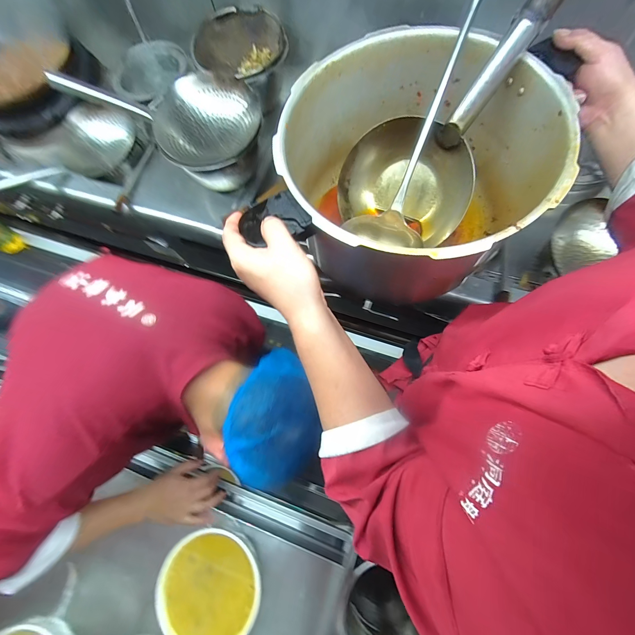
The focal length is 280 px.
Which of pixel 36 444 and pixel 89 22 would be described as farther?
pixel 89 22

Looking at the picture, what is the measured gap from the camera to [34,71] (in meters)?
1.14

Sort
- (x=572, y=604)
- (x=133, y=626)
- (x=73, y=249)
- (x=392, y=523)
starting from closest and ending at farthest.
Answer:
1. (x=572, y=604)
2. (x=392, y=523)
3. (x=133, y=626)
4. (x=73, y=249)

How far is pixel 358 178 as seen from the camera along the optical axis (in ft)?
1.62

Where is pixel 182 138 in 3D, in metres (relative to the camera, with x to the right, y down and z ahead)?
(-0.412, -0.546, 0.860)

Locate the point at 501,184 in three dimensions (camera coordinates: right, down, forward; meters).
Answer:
(0.294, -0.213, 0.452)

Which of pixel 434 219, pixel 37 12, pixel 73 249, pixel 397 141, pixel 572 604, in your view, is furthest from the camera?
pixel 73 249

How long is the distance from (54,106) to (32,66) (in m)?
0.23

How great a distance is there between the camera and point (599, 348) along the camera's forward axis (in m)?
0.18

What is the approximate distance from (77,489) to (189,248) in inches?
35.73

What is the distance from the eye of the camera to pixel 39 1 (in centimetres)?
105.6

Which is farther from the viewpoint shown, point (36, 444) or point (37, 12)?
point (37, 12)

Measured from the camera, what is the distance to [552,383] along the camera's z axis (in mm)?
195

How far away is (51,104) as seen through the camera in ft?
3.60

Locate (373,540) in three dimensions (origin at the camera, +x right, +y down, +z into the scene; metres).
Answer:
(0.055, 0.221, 0.279)

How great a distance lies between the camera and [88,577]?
59.1 cm

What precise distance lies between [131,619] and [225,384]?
1.888 ft

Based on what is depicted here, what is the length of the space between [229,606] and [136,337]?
49.1cm

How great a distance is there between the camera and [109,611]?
1.904 ft

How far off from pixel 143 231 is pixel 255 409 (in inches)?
40.41

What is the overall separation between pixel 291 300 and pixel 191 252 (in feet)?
3.37

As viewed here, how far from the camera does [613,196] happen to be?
1.288ft

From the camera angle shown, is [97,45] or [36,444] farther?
[97,45]
